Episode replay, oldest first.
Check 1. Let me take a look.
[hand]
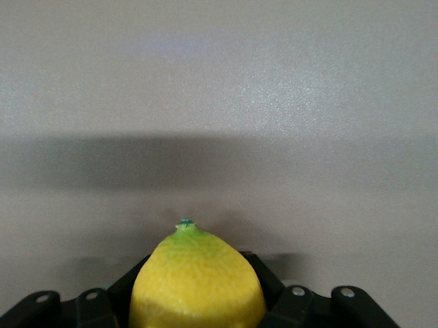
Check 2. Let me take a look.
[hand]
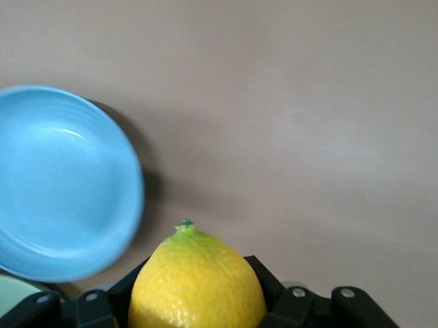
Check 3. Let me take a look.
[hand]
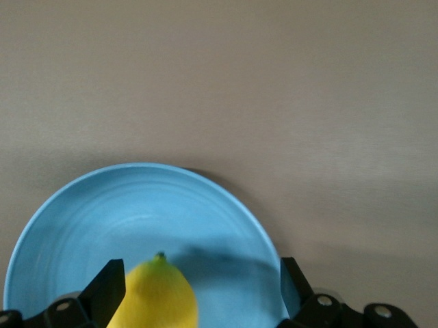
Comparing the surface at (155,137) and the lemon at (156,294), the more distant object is the surface at (155,137).
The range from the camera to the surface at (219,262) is nineteen centimetres.
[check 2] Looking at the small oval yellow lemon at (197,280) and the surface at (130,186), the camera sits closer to the small oval yellow lemon at (197,280).
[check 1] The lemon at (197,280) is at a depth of ten centimetres.
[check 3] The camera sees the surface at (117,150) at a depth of twenty centimetres.
